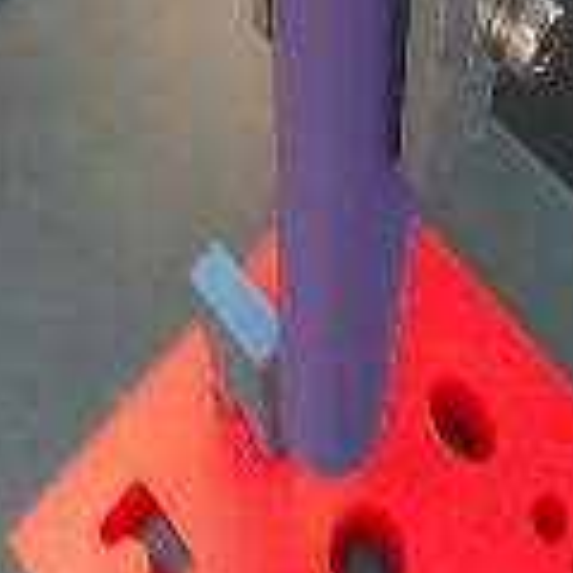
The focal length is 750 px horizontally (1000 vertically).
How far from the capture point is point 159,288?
1.467 ft

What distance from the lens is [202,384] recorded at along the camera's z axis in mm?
375

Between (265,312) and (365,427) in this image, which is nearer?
(365,427)

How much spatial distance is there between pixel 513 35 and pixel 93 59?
433mm

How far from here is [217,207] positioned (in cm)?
46.4

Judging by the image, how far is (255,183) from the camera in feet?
1.54

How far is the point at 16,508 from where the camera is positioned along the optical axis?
40.8 cm

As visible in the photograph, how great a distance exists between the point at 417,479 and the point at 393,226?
8.48 inches

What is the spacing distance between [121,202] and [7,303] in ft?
0.26

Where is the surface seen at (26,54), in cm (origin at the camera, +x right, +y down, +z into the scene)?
(-17.5, -11.8, 50.4)

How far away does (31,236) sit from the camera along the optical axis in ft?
1.51

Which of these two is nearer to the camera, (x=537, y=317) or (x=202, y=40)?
(x=537, y=317)

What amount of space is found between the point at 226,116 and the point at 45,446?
187 millimetres

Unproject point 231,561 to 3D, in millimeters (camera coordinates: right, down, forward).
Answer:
(-24, 93, 349)

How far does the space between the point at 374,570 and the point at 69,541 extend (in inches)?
5.85

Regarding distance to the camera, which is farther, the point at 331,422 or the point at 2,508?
the point at 2,508

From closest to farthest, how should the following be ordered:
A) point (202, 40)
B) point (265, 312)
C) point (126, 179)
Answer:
point (265, 312)
point (126, 179)
point (202, 40)

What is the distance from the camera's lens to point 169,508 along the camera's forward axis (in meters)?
0.36

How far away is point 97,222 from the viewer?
1.515 ft

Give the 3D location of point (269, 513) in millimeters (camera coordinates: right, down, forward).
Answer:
(-7, 79, 355)

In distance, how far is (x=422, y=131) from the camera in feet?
0.42

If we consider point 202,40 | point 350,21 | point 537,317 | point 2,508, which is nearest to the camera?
point 350,21

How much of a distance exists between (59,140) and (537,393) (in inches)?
12.31
